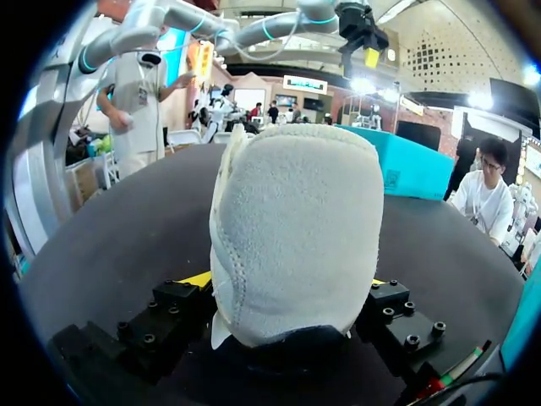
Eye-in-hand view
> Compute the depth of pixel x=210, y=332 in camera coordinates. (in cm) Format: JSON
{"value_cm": 8.9}
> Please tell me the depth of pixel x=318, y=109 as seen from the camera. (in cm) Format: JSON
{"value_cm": 572.0}
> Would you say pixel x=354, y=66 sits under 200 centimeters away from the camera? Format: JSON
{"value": false}
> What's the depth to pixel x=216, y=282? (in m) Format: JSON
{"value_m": 0.061}
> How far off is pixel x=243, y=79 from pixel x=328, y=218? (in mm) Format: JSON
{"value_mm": 7585}
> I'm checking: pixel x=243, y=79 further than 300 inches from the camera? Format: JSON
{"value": false}
